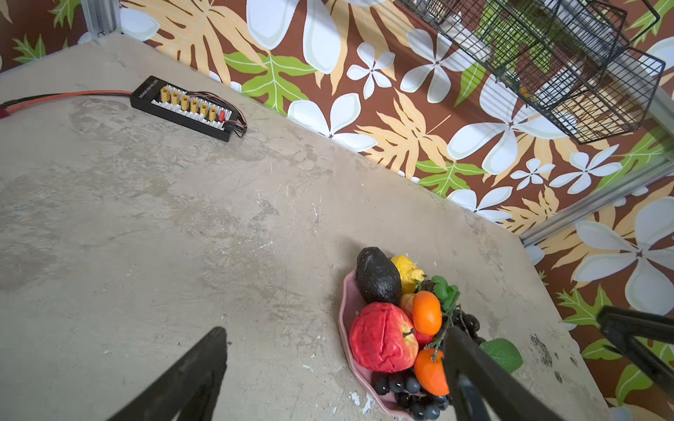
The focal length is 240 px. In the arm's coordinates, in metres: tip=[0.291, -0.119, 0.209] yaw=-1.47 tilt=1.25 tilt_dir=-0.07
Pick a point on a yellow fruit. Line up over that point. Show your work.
Yellow fruit: pixel (410, 274)
Going straight down, the gripper lands at: (235, 402)
Offset right in the image ≈ 0.194 m
Offset up in the image ≈ 0.138 m
Image right, in the arm's axes = (cos(yaw), sin(yaw)) = (cos(-1.47), sin(-1.47)) = (0.101, -0.995)
Image up, in the arm's axes = (-sin(yaw), cos(yaw)) = (0.995, 0.101)
Move = offset right * image right + offset up * image up = 0.194 * (0.101, -0.995) + 0.138 * (0.995, 0.101) = (0.157, -0.179) m
New position = tip + move = (0.291, -0.119) + (0.157, -0.179) = (0.448, -0.298) m
Distance to move = sqrt(0.157^2 + (-0.179)^2) = 0.238 m
Lined up already (within 0.02 m)? 0.238 >= 0.02, so no
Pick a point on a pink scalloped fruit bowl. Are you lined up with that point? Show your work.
Pink scalloped fruit bowl: pixel (354, 304)
Going straight down, the gripper lands at: (235, 402)
Offset right in the image ≈ 0.127 m
Offset up in the image ≈ 0.103 m
Image right, in the arm's axes = (cos(yaw), sin(yaw)) = (cos(-1.47), sin(-1.47)) = (0.101, -0.995)
Image up, in the arm's axes = (-sin(yaw), cos(yaw)) = (0.995, 0.101)
Move = offset right * image right + offset up * image up = 0.127 * (0.101, -0.995) + 0.103 * (0.995, 0.101) = (0.115, -0.116) m
New position = tip + move = (0.291, -0.119) + (0.115, -0.116) = (0.406, -0.235) m
Distance to move = sqrt(0.115^2 + (-0.116)^2) = 0.163 m
Lined up (within 0.02 m)? 0.163 >= 0.02, so no
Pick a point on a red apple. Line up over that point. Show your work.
Red apple: pixel (384, 347)
Going straight down, the gripper lands at: (235, 402)
Offset right in the image ≈ 0.127 m
Offset up in the image ≈ 0.041 m
Image right, in the arm's axes = (cos(yaw), sin(yaw)) = (cos(-1.47), sin(-1.47)) = (0.101, -0.995)
Image up, in the arm's axes = (-sin(yaw), cos(yaw)) = (0.995, 0.101)
Move = offset right * image right + offset up * image up = 0.127 * (0.101, -0.995) + 0.041 * (0.995, 0.101) = (0.054, -0.122) m
New position = tip + move = (0.291, -0.119) + (0.054, -0.122) = (0.345, -0.241) m
Distance to move = sqrt(0.054^2 + (-0.122)^2) = 0.133 m
Lined up already (within 0.02 m)? 0.133 >= 0.02, so no
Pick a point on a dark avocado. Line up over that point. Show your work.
Dark avocado: pixel (377, 275)
Going straight down, the gripper lands at: (235, 402)
Offset right in the image ≈ 0.134 m
Offset up in the image ≈ 0.122 m
Image right, in the arm's axes = (cos(yaw), sin(yaw)) = (cos(-1.47), sin(-1.47)) = (0.101, -0.995)
Image up, in the arm's axes = (-sin(yaw), cos(yaw)) = (0.995, 0.101)
Move = offset right * image right + offset up * image up = 0.134 * (0.101, -0.995) + 0.122 * (0.995, 0.101) = (0.135, -0.121) m
New position = tip + move = (0.291, -0.119) + (0.135, -0.121) = (0.426, -0.240) m
Distance to move = sqrt(0.135^2 + (-0.121)^2) = 0.181 m
Lined up already (within 0.02 m)? 0.181 >= 0.02, so no
